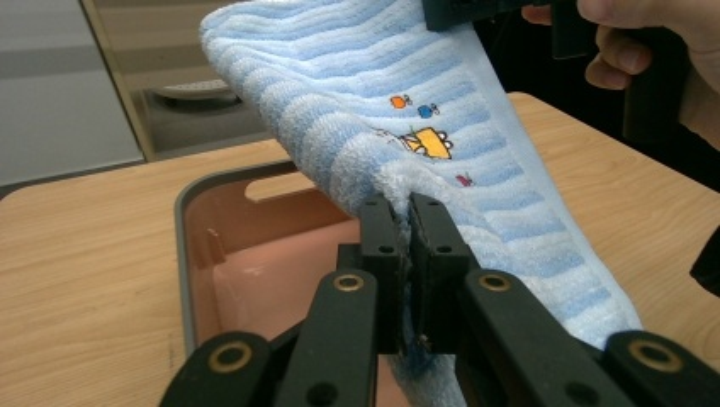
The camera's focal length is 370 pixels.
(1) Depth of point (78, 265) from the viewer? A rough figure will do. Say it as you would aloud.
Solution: Thirty-four centimetres.
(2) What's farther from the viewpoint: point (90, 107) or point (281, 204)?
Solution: Point (90, 107).
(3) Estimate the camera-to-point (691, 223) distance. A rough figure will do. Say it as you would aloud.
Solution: Forty-three centimetres.
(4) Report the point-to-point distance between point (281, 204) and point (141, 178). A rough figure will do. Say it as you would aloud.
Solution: Twenty-one centimetres.
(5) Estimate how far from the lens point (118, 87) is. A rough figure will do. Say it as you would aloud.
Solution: One hundred nineteen centimetres.
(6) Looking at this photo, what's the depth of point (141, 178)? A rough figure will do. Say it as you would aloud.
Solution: Forty-four centimetres.
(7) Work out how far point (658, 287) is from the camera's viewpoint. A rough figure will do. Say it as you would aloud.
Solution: Thirty-five centimetres.
